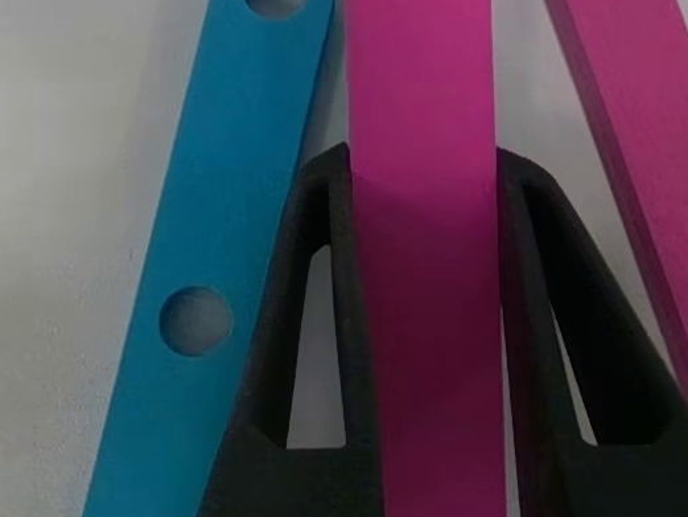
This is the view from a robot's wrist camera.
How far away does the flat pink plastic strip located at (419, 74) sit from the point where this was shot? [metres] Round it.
About 0.11 metres

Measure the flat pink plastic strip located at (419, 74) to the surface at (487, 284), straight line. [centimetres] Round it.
About 3 centimetres

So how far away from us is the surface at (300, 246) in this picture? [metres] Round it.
About 0.11 metres

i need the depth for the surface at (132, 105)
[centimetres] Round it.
About 13 centimetres

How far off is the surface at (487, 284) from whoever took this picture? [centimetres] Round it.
About 11 centimetres

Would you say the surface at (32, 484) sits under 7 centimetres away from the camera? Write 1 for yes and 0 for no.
0

